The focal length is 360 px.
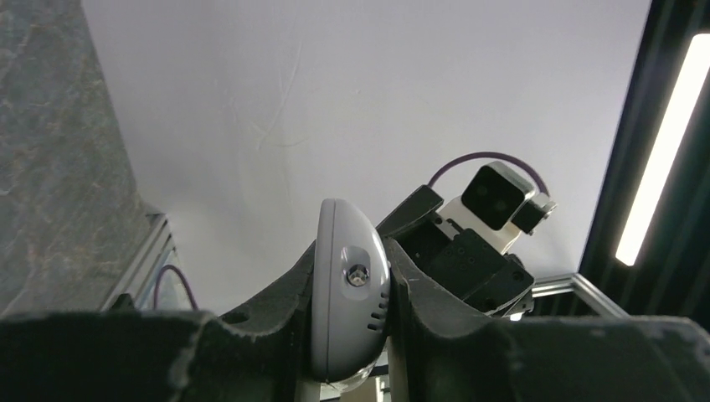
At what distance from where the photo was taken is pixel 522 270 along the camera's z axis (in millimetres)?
250

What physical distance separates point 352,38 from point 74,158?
42.8cm

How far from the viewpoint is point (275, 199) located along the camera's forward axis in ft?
2.265

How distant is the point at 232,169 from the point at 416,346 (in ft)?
2.088

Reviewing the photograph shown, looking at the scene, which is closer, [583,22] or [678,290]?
[583,22]

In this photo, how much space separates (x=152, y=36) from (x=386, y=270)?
0.609 meters

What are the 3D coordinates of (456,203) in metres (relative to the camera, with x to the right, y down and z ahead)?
(0.081, 0.002, 0.303)

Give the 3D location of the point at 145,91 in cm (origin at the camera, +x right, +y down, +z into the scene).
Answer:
(-34.0, -17.3, 56.4)

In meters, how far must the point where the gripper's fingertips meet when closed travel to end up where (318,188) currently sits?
0.556

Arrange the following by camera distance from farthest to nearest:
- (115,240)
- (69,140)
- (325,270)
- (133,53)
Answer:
(133,53) → (115,240) → (69,140) → (325,270)

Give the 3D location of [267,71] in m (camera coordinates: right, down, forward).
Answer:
(-0.153, -0.213, 0.591)

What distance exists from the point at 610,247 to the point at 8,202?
2.624 m

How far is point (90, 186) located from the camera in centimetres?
42.9

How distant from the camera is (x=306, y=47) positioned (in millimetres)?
588

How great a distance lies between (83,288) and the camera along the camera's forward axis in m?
0.397

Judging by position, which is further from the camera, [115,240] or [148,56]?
[148,56]

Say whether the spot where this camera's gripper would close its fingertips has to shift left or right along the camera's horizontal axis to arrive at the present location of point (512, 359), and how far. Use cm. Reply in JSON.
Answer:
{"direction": "right", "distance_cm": 1.7}

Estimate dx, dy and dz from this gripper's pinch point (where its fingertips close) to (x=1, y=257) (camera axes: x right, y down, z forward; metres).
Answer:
(-0.293, 0.027, 0.145)

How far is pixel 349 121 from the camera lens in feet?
2.146

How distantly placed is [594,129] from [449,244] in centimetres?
67.8

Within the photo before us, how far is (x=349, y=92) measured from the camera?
63.2 centimetres

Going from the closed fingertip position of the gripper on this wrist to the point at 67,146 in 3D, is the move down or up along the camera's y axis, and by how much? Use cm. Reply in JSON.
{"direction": "up", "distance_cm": 7.9}

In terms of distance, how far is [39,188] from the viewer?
34.5 centimetres

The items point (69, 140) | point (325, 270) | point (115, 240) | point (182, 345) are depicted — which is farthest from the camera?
point (115, 240)

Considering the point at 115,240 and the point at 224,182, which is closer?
the point at 115,240

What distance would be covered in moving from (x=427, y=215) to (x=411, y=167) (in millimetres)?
448

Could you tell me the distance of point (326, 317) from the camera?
84 mm
